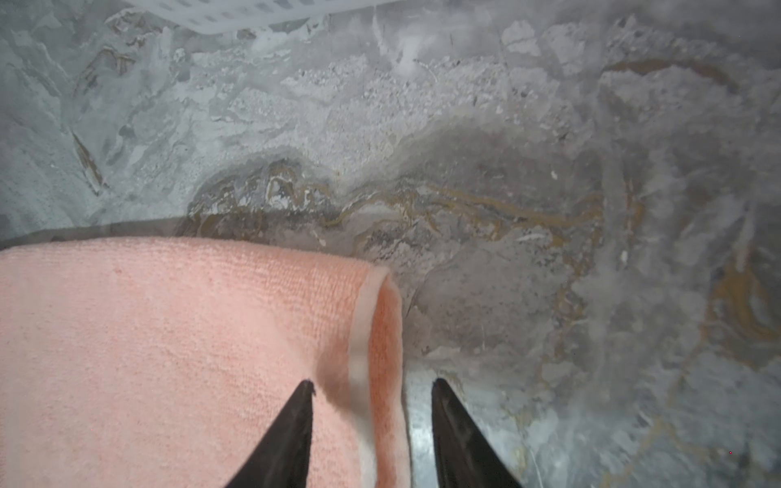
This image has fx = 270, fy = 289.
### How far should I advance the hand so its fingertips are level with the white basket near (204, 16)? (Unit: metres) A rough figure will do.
0.12 m

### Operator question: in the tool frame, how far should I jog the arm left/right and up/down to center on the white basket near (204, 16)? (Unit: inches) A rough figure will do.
Left: 3 in and up: 5 in

